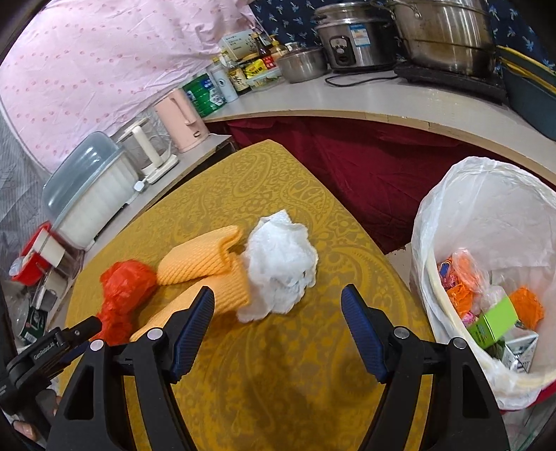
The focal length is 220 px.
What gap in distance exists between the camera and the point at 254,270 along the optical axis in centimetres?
19.3

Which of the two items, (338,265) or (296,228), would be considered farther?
(296,228)

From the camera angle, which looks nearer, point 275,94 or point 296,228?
point 296,228

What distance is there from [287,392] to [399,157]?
0.486 m

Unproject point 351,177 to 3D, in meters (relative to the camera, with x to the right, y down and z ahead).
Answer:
(0.215, -0.141, 0.604)

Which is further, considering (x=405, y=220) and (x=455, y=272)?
(x=405, y=220)

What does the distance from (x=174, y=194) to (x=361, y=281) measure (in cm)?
42.3

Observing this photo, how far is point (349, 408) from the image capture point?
10.5 cm

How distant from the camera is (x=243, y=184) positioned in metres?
0.349

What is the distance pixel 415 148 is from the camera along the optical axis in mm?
358

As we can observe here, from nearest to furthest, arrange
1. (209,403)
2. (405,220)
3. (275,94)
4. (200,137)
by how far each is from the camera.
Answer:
1. (209,403)
2. (405,220)
3. (275,94)
4. (200,137)

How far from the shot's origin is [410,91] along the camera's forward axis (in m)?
0.339

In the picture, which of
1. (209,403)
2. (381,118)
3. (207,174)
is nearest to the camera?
(209,403)

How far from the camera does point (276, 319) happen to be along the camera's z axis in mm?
175

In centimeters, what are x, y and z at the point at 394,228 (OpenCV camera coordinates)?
(35.7, 0.5, 60.3)

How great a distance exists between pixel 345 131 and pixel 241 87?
647 millimetres

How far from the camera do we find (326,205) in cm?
24.9

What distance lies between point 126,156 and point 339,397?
85.2 cm

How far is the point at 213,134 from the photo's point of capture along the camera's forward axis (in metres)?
0.776

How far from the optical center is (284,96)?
1.872 feet

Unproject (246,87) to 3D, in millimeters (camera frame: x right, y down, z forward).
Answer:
(-145, -652, 879)

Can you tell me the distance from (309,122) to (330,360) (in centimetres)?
56.0
